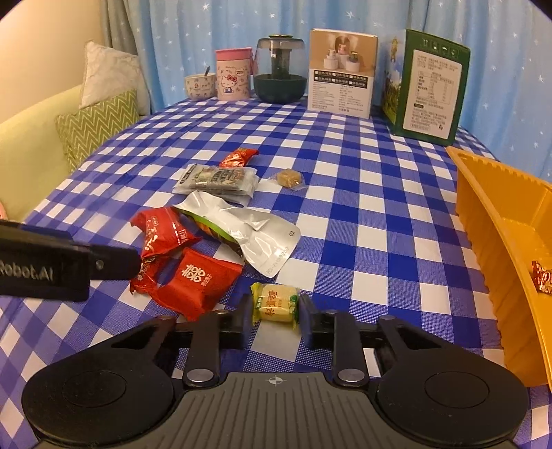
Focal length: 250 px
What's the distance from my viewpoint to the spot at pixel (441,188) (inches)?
about 11.1 inches
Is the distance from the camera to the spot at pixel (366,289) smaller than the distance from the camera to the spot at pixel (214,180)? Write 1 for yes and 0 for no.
1
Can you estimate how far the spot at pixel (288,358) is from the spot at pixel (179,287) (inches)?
about 3.2 inches
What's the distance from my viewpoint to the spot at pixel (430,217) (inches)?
about 9.5 inches
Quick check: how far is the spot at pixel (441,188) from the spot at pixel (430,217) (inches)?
about 3.1 inches
